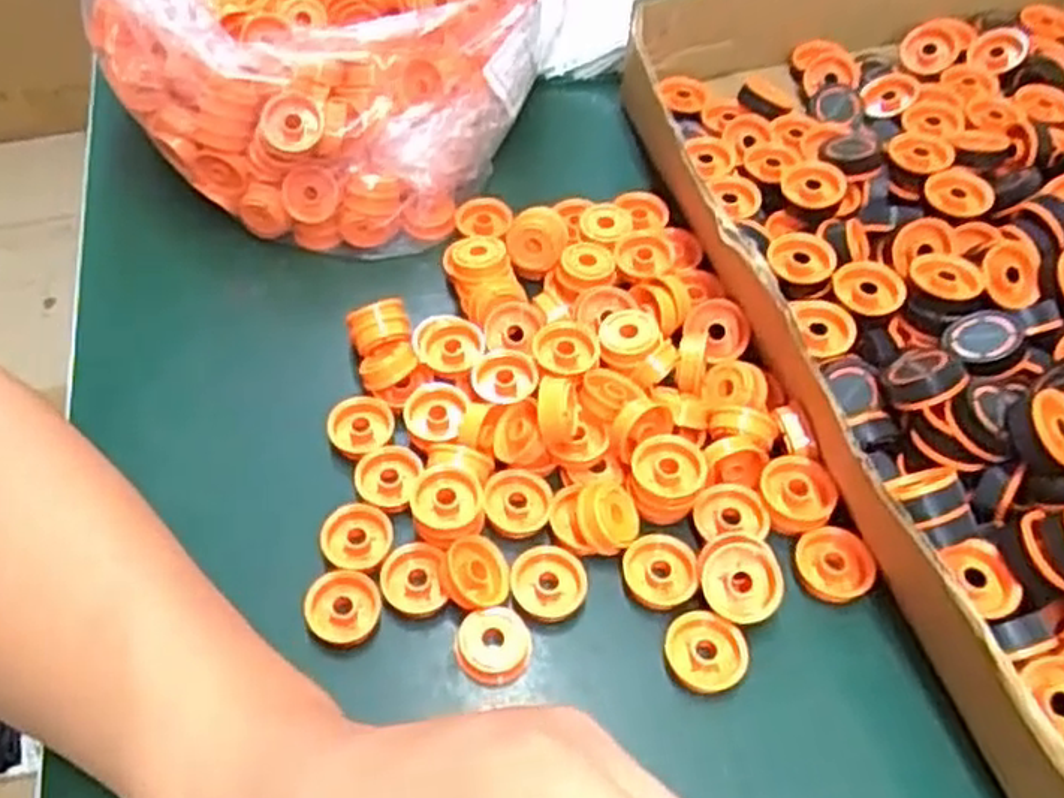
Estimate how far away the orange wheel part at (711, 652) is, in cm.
32.6
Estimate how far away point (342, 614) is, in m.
0.338
